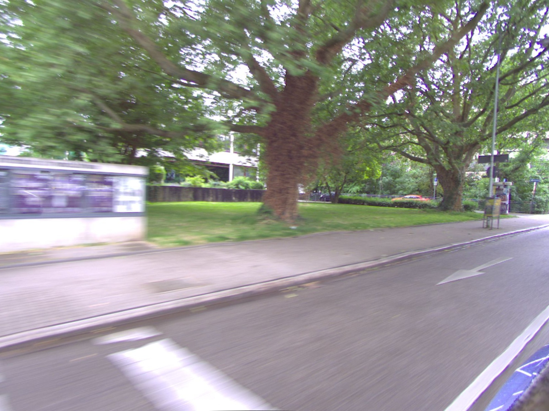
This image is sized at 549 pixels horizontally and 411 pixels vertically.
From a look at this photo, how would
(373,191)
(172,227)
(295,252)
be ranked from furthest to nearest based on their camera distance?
(373,191) > (172,227) > (295,252)

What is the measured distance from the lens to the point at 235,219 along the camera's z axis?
12700 millimetres

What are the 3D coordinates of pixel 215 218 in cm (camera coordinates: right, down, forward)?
(-242, 51, 1381)

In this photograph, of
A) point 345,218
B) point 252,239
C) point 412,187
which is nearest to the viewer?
point 252,239

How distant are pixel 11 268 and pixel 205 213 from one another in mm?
11525

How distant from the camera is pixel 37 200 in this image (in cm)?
673

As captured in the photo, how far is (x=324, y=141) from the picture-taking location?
12145 millimetres

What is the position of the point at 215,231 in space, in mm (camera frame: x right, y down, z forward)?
(-1738, 725, 9972)

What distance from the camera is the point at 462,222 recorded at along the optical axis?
19.4 metres

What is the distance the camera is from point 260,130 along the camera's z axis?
43.0ft

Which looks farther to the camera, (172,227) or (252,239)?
(172,227)

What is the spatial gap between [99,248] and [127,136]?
1475 centimetres

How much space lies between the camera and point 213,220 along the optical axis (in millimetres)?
12722

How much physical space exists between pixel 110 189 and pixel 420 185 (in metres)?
47.1

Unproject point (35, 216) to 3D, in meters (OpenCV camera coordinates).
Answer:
(-4.84, 0.22, 6.63)

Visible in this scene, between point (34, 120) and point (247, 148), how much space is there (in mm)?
12218

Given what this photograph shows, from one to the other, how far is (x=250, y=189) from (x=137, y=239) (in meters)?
26.7

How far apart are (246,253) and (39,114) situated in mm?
5919

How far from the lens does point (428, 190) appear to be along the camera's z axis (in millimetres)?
52231

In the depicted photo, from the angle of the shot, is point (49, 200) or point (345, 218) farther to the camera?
point (345, 218)

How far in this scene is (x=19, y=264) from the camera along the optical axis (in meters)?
5.66

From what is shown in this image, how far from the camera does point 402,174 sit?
48700mm

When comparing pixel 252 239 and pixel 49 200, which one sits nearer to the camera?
pixel 49 200
